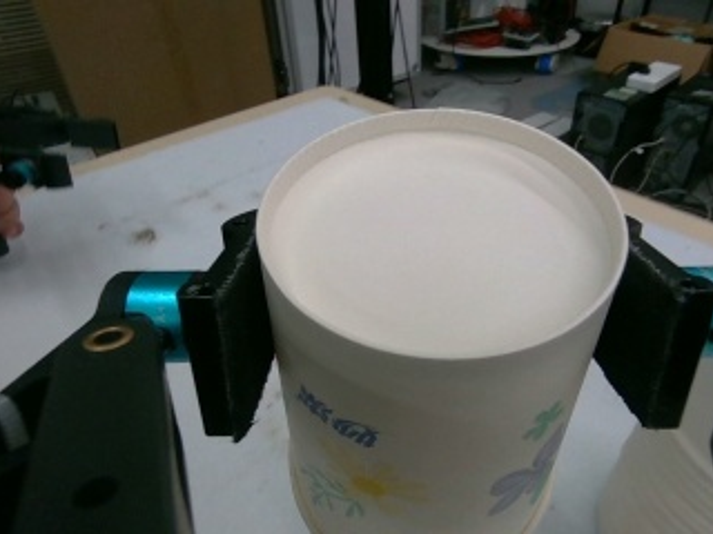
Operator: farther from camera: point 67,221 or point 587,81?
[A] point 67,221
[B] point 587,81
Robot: B
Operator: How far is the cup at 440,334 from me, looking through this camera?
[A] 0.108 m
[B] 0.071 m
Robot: B
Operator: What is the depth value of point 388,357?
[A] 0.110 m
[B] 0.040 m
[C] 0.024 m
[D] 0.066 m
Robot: D
